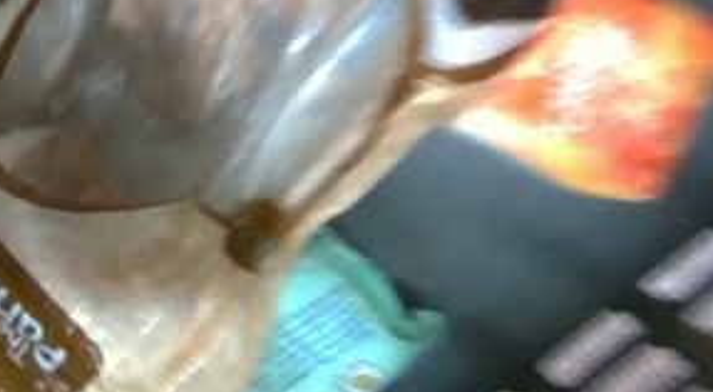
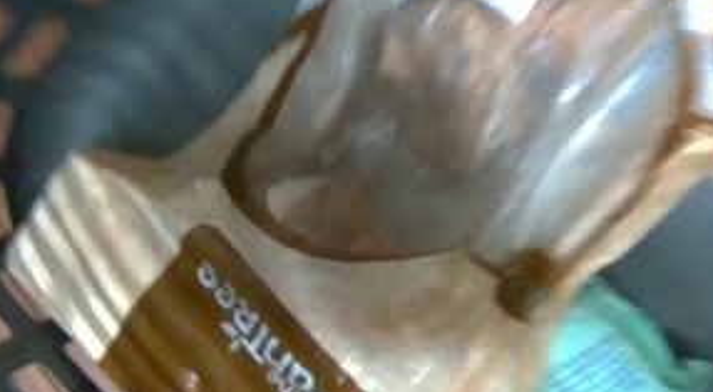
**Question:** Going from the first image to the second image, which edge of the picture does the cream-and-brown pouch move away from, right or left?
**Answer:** Left.

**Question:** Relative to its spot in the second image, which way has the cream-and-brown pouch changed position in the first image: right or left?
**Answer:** Left.

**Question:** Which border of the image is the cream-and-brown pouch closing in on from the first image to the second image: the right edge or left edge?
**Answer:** Right edge.

